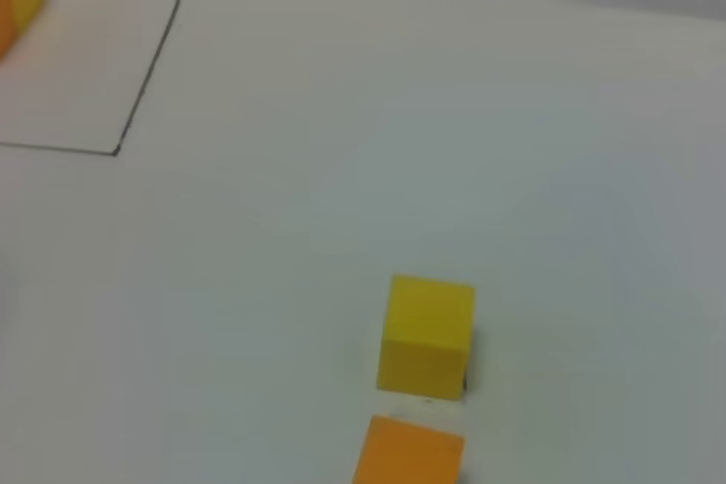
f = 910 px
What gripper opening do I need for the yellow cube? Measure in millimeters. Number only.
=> 40
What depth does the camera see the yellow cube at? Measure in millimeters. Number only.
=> 412
